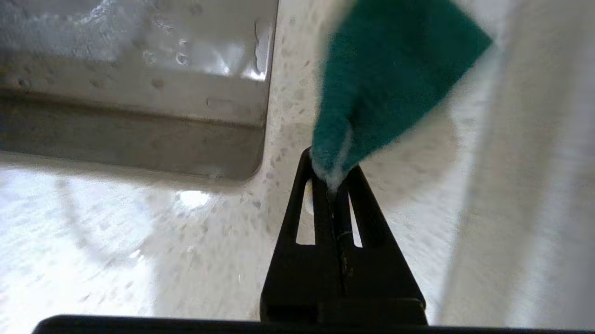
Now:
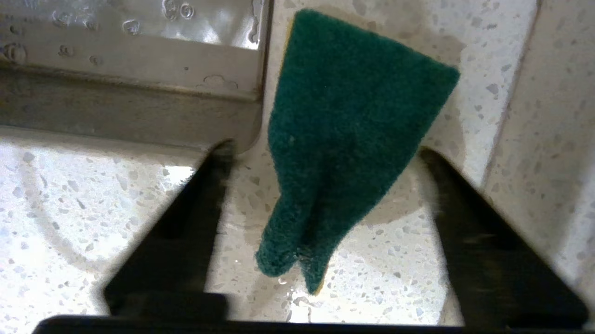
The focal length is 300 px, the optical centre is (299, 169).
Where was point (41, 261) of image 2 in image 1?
[64, 278]
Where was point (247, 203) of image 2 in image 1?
[250, 225]
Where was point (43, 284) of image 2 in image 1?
[65, 299]
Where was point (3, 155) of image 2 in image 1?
[41, 182]
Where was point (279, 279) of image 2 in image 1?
hidden
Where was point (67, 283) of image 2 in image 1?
[86, 298]
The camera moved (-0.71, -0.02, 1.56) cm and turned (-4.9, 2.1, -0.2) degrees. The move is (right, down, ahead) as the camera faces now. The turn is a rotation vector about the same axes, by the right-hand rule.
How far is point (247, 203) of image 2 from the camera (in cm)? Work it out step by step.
In image 1: (250, 225)
Lens distortion: small
Corrected for the turn = (250, 225) rotated by (4.9, -2.1, 0.2) degrees = (239, 199)
Parallax in x = 239 − 247 = -8 px, too small to triangulate
Depth by eye ≈ 13.5 cm
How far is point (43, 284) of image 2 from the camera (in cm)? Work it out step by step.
In image 1: (65, 299)
Lens distortion: small
Corrected for the turn = (65, 299) rotated by (4.9, -2.1, 0.2) degrees = (55, 272)
Parallax in x = 55 − 43 = 12 px
Pixels from centre = 55 − 299 = -244 px
Depth = (focal length × move right − pixels from centre × move ahead) ÷ parallax = (300 × (-0.71) − (-244) × 1.56) ÷ 12 = (-213 − (-380.64)) ÷ 12 = 167.64 ÷ 12 = 14.0 cm
